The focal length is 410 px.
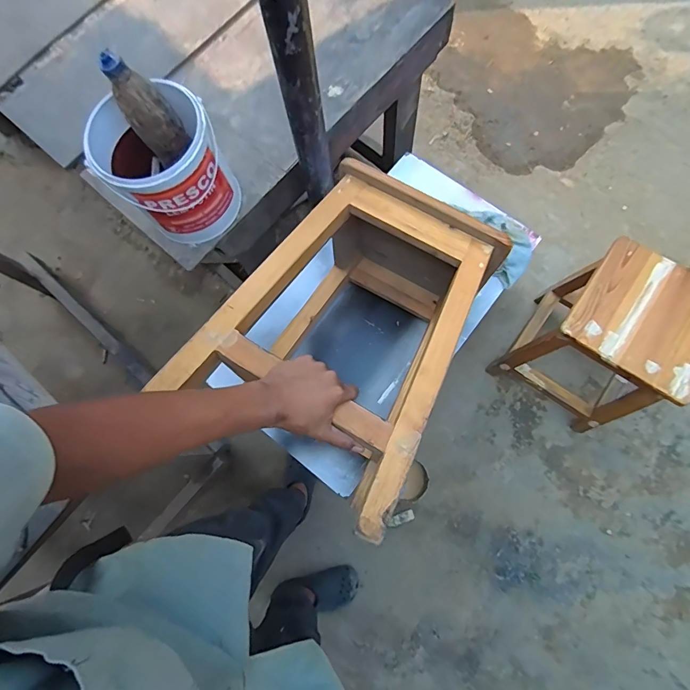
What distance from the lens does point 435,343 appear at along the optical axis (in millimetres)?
541

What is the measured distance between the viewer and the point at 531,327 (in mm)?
1269

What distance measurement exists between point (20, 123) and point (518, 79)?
5.976 feet

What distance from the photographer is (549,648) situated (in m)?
1.192

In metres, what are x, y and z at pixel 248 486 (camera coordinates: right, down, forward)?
(-0.291, 0.425, 1.233)

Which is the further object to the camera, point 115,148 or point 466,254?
point 115,148

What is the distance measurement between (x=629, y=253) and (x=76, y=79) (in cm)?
131.2

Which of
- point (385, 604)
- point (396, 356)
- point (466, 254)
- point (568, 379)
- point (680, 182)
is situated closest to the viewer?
point (466, 254)

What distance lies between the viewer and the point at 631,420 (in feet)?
4.263

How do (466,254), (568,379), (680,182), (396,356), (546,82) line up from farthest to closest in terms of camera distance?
(546,82) > (680,182) > (568,379) > (396,356) > (466,254)

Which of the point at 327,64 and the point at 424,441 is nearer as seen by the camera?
the point at 327,64

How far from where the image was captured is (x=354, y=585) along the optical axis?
4.012 ft

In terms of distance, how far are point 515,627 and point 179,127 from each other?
1507 millimetres

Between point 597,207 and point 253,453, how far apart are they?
154.8 centimetres

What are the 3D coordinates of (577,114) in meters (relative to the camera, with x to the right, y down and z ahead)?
(0.962, -0.951, 1.691)

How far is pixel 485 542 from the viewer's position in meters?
1.246

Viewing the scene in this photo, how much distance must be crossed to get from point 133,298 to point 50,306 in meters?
0.369

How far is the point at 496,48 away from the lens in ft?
5.955

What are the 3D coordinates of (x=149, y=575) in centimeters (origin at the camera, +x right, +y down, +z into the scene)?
(-22.0, 25.8, 46.0)

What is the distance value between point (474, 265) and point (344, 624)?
3.722 ft

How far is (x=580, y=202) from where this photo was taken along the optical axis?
1582mm

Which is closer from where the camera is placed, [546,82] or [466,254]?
[466,254]

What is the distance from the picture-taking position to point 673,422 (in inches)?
52.19
